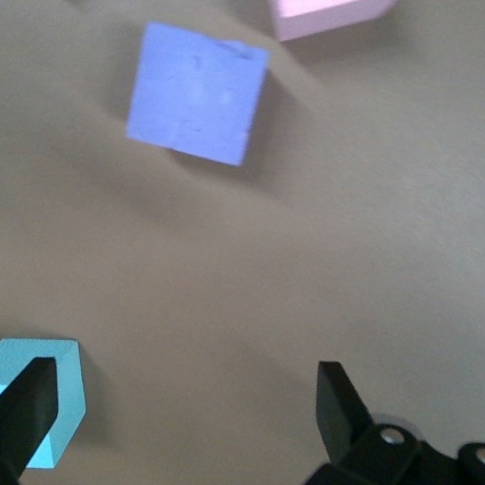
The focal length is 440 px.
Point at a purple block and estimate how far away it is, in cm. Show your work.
Position in the image: (197, 93)
Endpoints: (136, 79), (256, 108)
Size in pixels = sqrt((256 - 136)^2 + (108 - 79)^2) = 123 px
Real size ≈ 6.3 cm
Distance from the camera = focal length * real size / size in pixels = 440 * 6.3 / 123 = 22.5 cm
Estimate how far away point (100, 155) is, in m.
0.29
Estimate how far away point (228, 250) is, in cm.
30.2
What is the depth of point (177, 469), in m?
0.34
